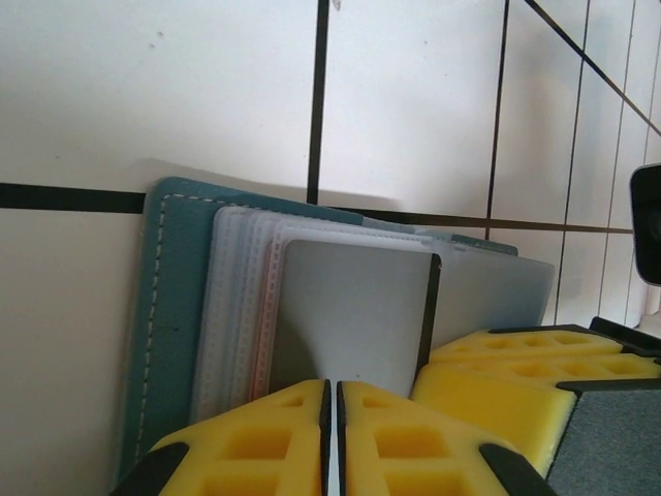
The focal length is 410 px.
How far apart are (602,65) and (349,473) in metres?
0.307

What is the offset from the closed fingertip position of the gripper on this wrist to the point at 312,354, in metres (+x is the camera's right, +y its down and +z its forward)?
(-0.005, -0.010, 0.001)

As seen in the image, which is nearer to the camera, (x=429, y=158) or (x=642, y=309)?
(x=429, y=158)

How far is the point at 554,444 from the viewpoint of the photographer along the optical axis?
9.5 centimetres

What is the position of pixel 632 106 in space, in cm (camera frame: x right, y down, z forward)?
(24.3, -11.5, 32.3)

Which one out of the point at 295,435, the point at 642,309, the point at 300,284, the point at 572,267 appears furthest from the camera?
the point at 642,309

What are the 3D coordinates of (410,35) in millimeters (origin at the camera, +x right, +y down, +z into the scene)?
(26, -67, 127)

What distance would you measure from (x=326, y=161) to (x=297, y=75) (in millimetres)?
22

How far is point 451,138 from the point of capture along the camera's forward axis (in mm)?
149

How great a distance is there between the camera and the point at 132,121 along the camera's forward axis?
0.246 feet

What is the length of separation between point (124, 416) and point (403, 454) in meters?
0.053

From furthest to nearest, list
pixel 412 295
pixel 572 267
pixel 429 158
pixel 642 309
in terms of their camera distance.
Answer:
pixel 642 309
pixel 572 267
pixel 429 158
pixel 412 295

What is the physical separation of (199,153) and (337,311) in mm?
47

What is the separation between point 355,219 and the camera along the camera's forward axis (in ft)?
0.368

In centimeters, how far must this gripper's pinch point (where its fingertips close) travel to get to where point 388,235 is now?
4.4

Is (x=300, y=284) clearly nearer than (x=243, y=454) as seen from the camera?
No

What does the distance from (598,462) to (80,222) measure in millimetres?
124

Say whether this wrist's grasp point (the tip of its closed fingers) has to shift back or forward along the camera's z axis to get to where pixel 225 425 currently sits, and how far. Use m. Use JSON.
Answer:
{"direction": "back", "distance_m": 0.024}

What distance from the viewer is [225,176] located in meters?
0.089

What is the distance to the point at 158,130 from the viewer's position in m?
0.078

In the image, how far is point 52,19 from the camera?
65mm

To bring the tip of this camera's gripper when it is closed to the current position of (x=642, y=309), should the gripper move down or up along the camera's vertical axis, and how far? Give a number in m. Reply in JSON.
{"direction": "down", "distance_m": 0.031}

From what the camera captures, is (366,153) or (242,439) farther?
(366,153)

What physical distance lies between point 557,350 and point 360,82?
0.098 meters

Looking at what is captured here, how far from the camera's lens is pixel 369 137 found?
11.9 centimetres

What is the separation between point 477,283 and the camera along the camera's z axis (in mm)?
140

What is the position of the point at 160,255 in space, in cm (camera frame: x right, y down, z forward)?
(-3.2, 0.1, 7.8)
